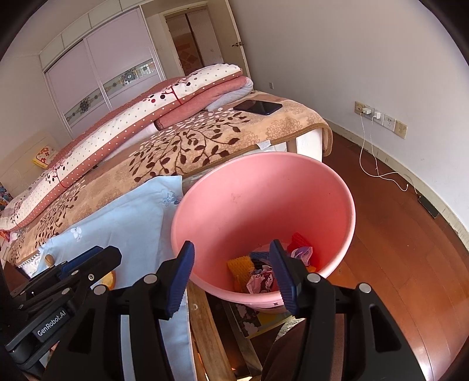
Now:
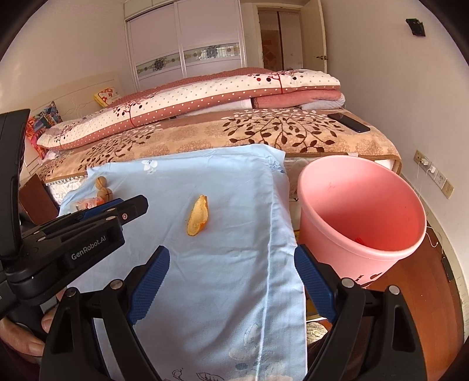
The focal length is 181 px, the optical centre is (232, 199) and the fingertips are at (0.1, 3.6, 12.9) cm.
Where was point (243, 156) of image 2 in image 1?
[139, 199]
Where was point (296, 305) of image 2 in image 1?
[183, 356]
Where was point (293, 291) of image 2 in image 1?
[178, 343]
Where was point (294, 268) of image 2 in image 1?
[177, 320]
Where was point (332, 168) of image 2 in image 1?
[229, 177]
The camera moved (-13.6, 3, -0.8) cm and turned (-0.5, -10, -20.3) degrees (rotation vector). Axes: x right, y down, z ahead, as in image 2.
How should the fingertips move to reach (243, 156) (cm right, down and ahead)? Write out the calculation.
In image 1: (139, 199)
Lens distortion: too large to triangulate
Depth by eye ≈ 35.9 cm
Right of the camera = (x - centre x) × depth / focal length = (243 - 232) × 35.9 / 181 = 2.2 cm
Down from the camera = (y - centre y) × depth / focal length = (156 - 199) × 35.9 / 181 = -8.5 cm
Offset = (right, down, depth) - fingertips = (2.2, -8.5, 35.9) - (0.1, 3.6, 12.9) = (2.1, -12.1, 23.0) cm
Between the fingers? no
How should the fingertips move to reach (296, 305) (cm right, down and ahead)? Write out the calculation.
In image 1: (183, 356)
Lens distortion: too large to triangulate
Depth by eye ≈ 14.0 cm
Right of the camera ≈ 5.9 cm
Down from the camera ≈ 10.0 cm
Offset = (right, down, depth) - fingertips = (5.9, 10.0, 14.0) - (0.1, 3.6, 12.9) = (5.8, 6.4, 1.1) cm
Between the fingers? no
